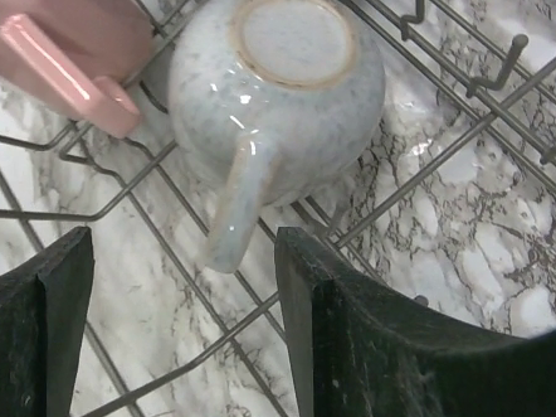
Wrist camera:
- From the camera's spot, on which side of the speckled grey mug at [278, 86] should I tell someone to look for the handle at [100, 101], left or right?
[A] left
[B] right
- A
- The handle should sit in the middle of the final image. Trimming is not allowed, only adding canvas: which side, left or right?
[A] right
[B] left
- B
